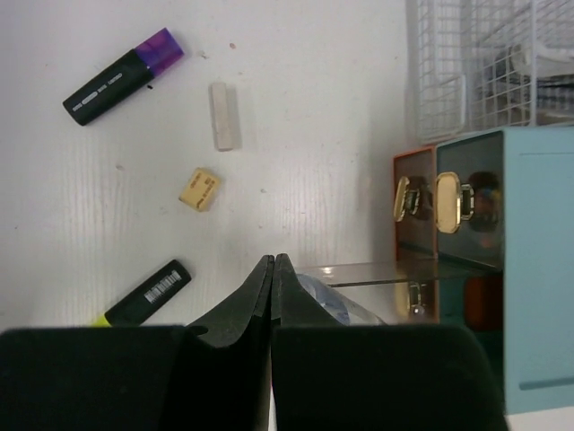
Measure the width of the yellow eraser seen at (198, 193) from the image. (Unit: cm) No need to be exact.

2 centimeters or so.

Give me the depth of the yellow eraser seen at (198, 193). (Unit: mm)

The yellow eraser seen at (198, 193) sits about 300 millimeters away.

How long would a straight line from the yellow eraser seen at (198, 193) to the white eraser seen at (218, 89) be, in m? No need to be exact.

About 0.09 meters apart.

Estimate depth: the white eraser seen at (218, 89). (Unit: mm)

The depth is 294 millimeters.

